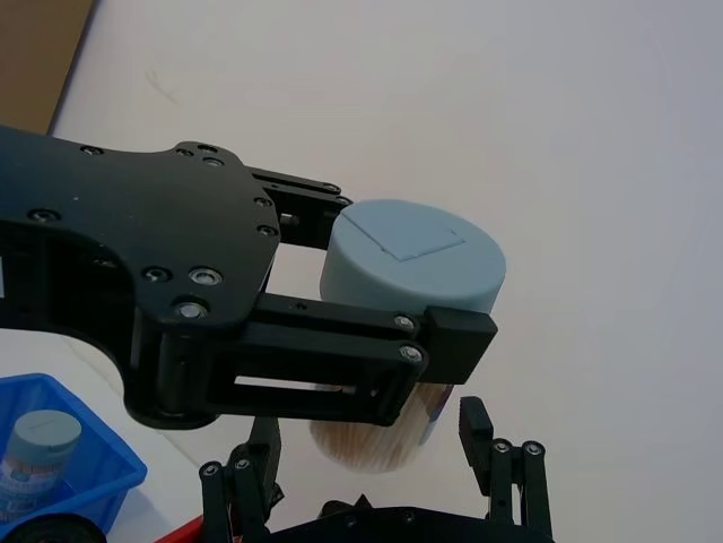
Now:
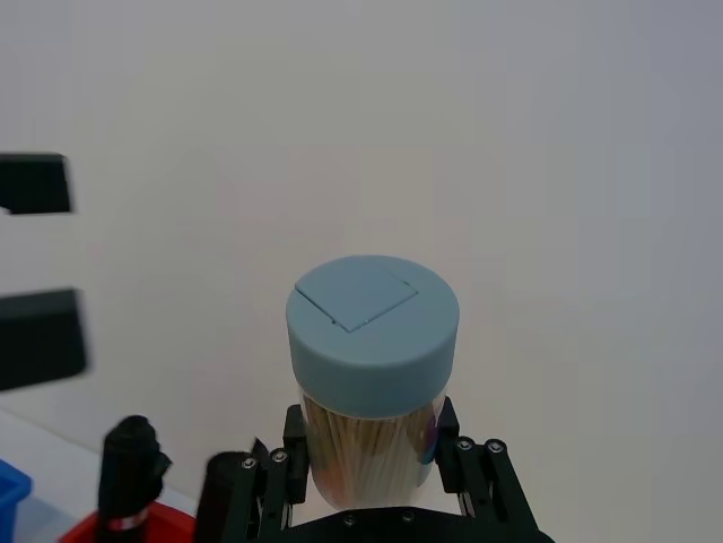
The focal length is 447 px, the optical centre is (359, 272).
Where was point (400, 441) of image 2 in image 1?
on the gripper
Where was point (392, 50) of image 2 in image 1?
[577, 157]
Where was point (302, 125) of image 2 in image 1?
[469, 205]
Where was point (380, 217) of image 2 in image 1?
[527, 309]
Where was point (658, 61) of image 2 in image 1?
out of view
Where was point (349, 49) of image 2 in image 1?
[533, 147]
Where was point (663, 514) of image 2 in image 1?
out of view
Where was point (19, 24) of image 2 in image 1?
[237, 72]
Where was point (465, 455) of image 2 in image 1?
on the gripper
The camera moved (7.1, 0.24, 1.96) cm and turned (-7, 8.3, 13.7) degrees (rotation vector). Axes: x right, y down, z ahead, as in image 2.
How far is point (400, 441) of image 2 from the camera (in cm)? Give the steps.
Same point in image 1: it moves with the camera, so can't triangulate
Depth ≈ 12.1 cm
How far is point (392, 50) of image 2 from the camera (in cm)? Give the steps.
Same point in image 1: (577, 157)
Lens distortion: small
With the camera's turn undone = (577, 157) rotated by (7, -8.3, -13.7) degrees = (471, 64)
Disparity in x = 471 - 392 = 79 px
Pixels from centre = 471 - 359 = 112 px
Depth = (focal length * move right - pixels from centre * move ahead) / disparity = (447 * 7.1 - 112 * 1.96) / 79 = (3173.7 - 219.52) / 79 = 2954.18 / 79 = 37.4 cm
